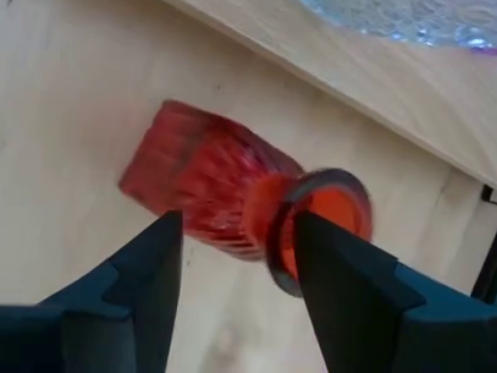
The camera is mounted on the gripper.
1. Give me the fingertip distance to the red vase. In cm, please. Round it.
3 cm in a straight line.
